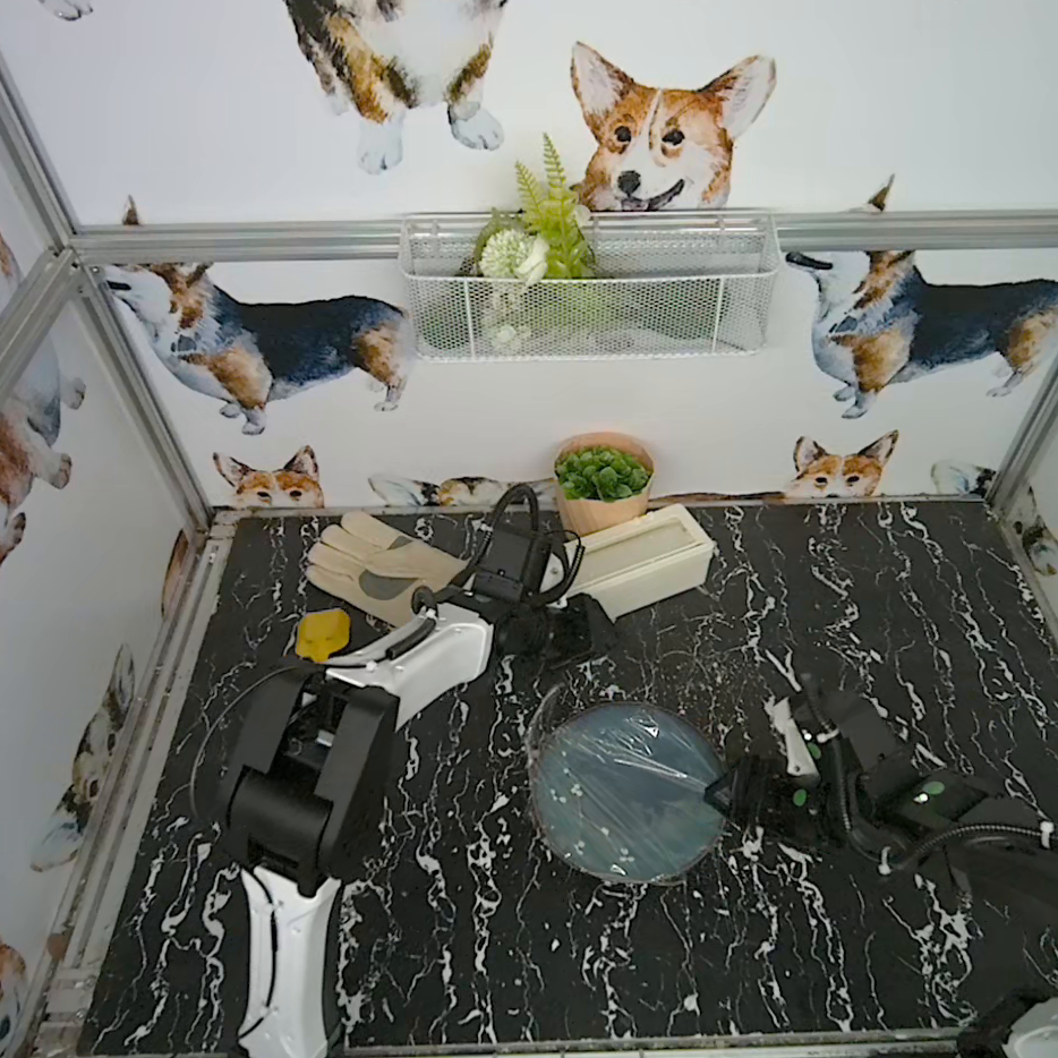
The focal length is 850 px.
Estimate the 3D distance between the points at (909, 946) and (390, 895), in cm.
53.0
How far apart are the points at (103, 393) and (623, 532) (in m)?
0.668
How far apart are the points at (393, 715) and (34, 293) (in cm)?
65.8
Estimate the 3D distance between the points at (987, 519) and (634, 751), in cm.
67.2
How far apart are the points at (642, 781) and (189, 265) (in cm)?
78.9
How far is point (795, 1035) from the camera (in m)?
0.807
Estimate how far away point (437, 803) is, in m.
0.951
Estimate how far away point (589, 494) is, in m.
1.076
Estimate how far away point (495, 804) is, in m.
0.950
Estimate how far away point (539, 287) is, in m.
0.856
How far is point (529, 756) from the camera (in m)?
0.975
